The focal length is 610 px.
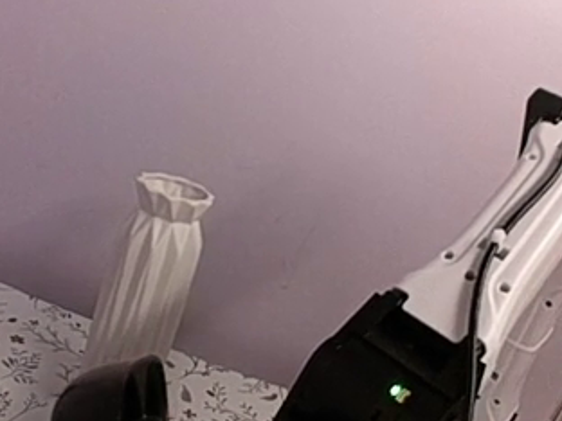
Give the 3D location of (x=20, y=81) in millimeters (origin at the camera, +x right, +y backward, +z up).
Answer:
(-323, -711, 164)

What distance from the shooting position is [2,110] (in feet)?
2.367

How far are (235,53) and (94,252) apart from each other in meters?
0.310

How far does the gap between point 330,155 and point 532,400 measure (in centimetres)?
45.3

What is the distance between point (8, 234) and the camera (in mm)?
763

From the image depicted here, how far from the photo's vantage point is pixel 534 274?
0.992 feet

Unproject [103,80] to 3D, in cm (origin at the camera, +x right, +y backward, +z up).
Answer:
(-21.1, -70.6, 15.8)

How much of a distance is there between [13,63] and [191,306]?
15.16 inches

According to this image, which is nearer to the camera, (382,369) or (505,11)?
(382,369)

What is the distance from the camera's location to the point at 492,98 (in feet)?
2.258

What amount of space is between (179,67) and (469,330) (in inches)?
20.52

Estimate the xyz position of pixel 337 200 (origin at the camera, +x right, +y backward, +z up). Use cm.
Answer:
(6.7, -72.9, 1.2)

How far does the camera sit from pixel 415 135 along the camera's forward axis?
2.313 feet

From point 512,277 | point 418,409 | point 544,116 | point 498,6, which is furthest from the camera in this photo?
point 498,6

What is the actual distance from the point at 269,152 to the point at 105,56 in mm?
227

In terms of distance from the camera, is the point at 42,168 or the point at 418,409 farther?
the point at 42,168

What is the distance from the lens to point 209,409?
0.646 meters

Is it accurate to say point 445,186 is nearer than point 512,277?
No

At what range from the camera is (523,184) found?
0.338m

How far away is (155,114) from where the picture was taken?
2.344 feet

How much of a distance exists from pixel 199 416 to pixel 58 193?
1.096 ft

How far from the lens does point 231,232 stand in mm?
746

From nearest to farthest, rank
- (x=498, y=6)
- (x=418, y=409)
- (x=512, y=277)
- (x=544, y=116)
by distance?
1. (x=418, y=409)
2. (x=512, y=277)
3. (x=544, y=116)
4. (x=498, y=6)
